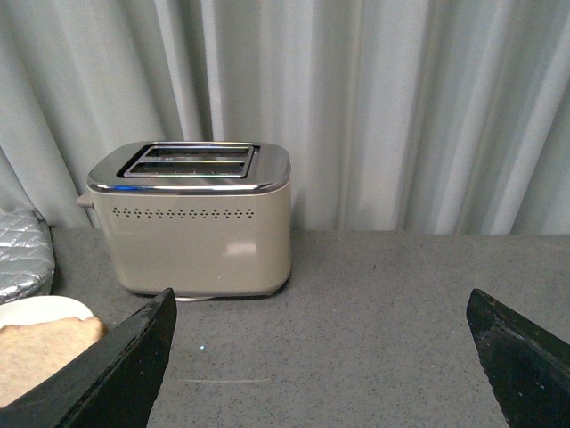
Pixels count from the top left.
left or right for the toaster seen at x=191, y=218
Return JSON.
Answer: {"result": "left"}
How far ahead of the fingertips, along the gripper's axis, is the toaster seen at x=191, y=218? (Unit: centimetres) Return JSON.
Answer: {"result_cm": 29.0}
